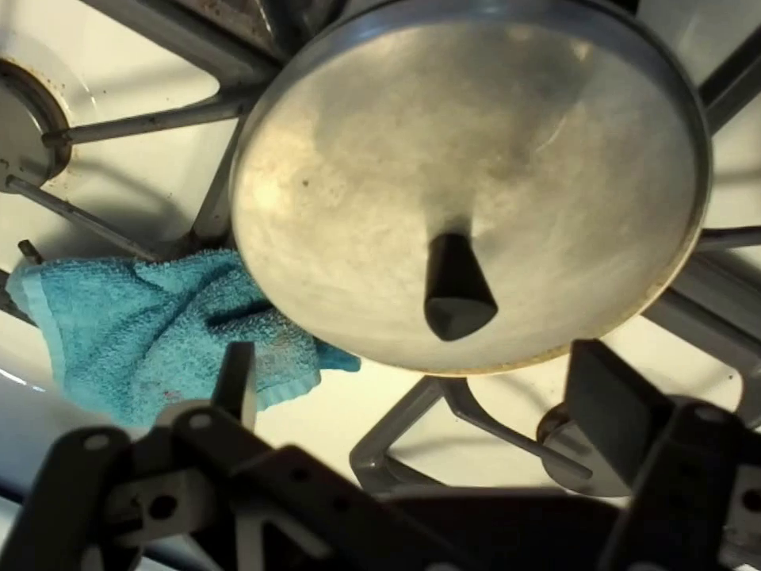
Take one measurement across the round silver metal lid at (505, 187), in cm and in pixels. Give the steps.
Physical span ≈ 14.5 cm
Edge pixels: (231, 187), (708, 187)
Span in the image = 708 - 231 = 477 px
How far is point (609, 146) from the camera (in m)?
0.162
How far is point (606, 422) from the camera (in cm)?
13.9
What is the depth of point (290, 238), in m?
0.201
